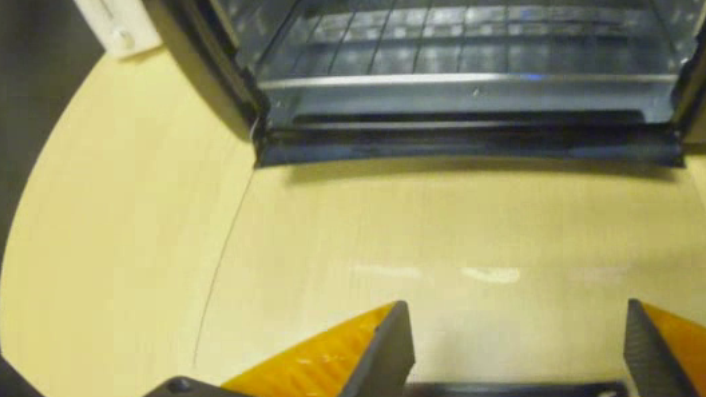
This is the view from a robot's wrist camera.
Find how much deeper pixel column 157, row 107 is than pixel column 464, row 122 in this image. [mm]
154 millimeters.
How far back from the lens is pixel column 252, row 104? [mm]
266 millimeters.
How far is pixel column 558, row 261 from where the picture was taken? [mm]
226 millimeters.
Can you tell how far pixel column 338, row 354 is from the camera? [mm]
121 millimeters.
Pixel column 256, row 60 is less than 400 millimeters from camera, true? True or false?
True.
